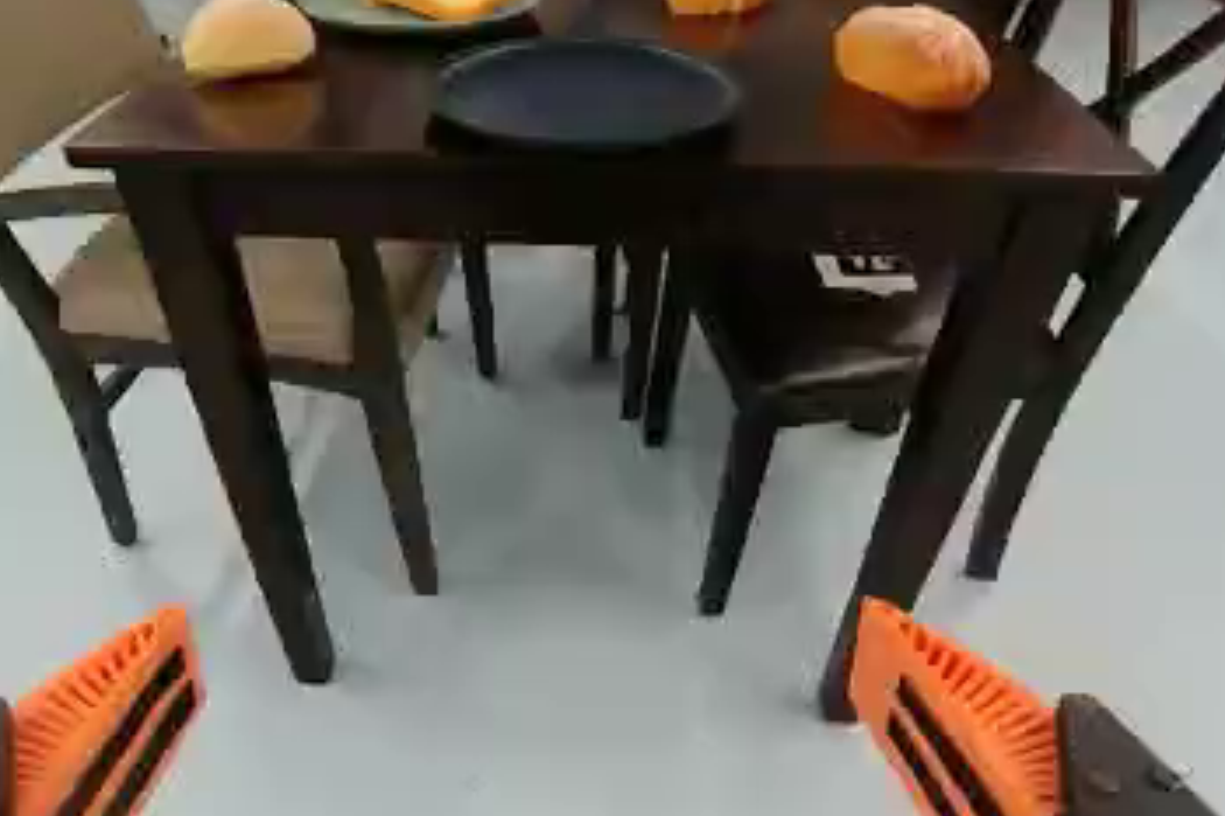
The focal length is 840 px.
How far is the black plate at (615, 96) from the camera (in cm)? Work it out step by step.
Actual size ~ 22.4 cm
Opposite edges: (435, 96), (740, 96)
Size in pixels = 740 - 435 = 305 px
Depth = focal length * actual size / size in pixels = 840 * 22.4 / 305 = 61.7 cm
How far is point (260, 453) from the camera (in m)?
0.796
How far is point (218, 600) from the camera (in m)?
1.140
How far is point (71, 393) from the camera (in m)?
1.019
